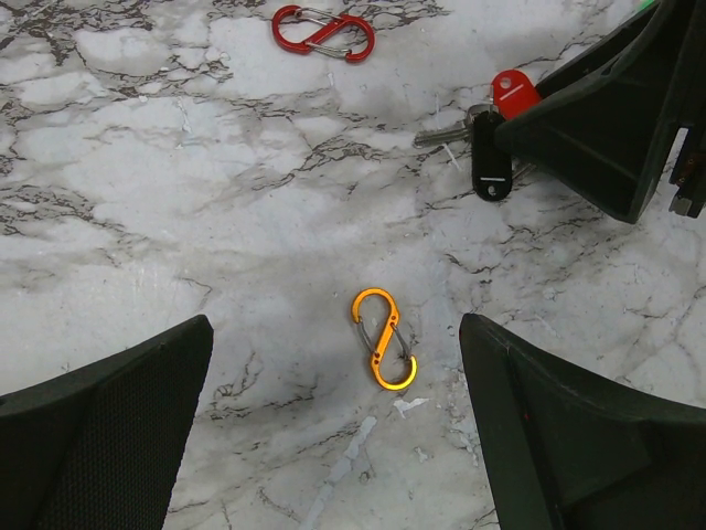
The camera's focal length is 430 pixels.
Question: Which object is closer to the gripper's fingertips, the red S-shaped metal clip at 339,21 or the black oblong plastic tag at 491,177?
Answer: The black oblong plastic tag.

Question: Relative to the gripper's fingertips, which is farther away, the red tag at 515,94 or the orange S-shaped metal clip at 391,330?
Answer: The red tag.

